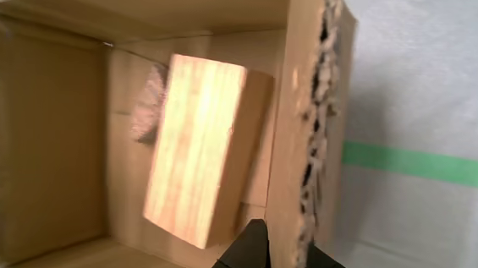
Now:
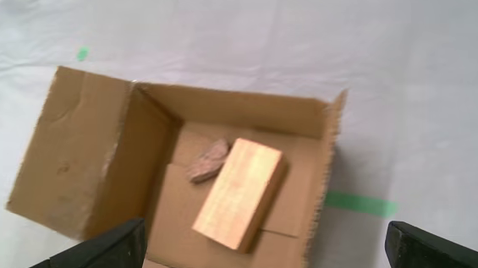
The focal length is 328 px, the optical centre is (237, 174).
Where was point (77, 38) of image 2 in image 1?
out of view
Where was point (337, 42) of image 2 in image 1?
out of view
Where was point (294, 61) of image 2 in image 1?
out of view
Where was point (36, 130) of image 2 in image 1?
out of view
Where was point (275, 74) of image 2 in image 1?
out of view
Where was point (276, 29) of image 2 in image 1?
out of view
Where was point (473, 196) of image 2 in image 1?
out of view
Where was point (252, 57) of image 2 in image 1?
out of view
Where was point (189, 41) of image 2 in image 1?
out of view
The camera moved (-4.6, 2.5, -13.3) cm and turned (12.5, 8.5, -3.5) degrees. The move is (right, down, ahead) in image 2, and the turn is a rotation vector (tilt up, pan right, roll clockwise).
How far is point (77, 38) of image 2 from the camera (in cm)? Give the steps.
Match in image 1: out of view, so can't triangulate
Depth: about 60.8 cm
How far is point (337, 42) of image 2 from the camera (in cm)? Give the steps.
Match in image 1: out of view, so can't triangulate
Depth: about 43.6 cm
